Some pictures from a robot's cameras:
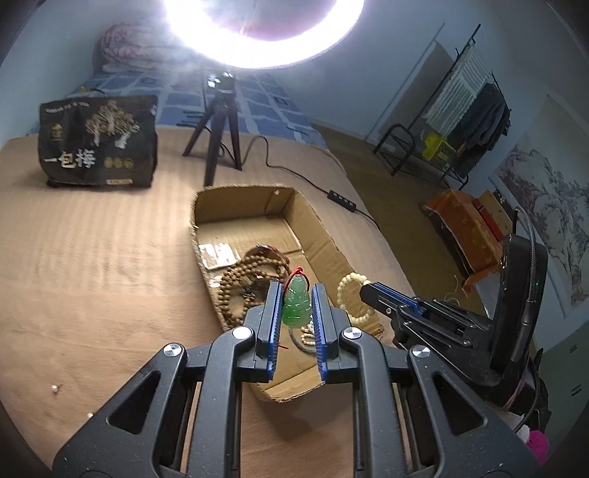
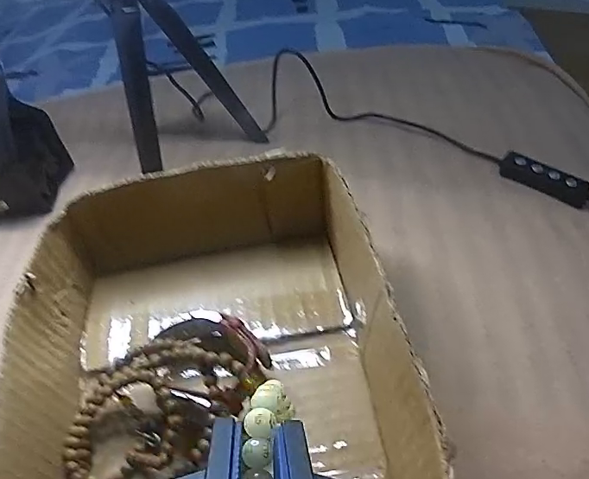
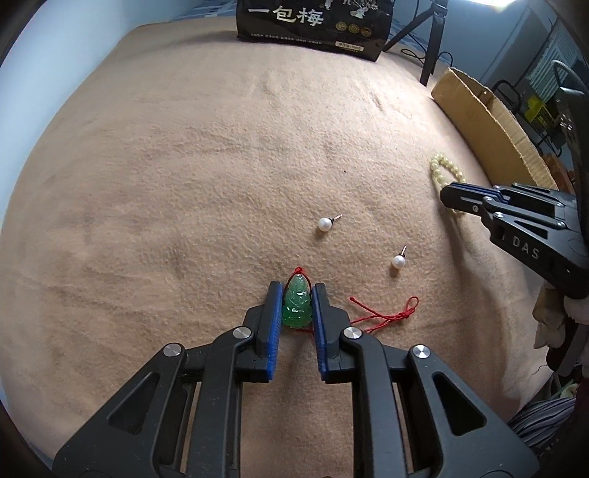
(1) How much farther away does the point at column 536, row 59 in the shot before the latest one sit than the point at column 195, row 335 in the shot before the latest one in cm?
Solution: 25.4 centimetres
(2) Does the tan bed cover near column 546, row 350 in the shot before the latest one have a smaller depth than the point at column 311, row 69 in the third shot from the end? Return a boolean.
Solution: True
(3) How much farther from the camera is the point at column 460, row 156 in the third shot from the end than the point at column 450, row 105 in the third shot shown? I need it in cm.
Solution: 164.9 centimetres
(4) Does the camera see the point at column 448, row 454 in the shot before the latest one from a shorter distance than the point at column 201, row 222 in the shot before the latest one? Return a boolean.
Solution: True
